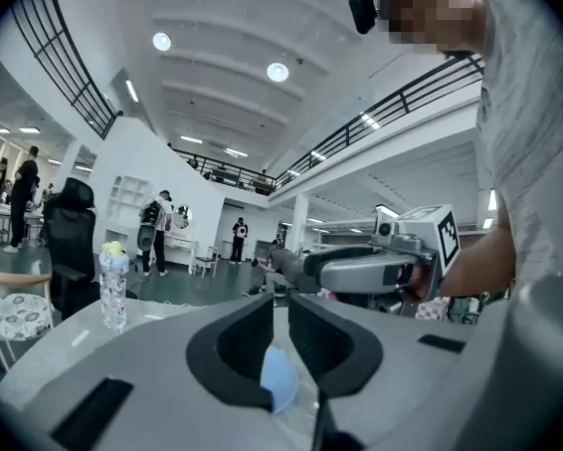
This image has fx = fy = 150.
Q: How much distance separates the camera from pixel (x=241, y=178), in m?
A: 5.88 metres
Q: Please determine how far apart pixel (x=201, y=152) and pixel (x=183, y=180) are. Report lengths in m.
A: 5.71 metres
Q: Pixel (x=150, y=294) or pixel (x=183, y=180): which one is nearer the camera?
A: Pixel (x=150, y=294)
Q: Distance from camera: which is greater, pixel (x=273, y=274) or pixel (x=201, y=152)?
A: Pixel (x=201, y=152)
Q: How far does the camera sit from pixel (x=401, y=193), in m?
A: 2.89 metres
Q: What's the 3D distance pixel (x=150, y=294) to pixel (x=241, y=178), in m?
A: 5.13 metres
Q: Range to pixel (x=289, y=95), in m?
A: 4.31 metres
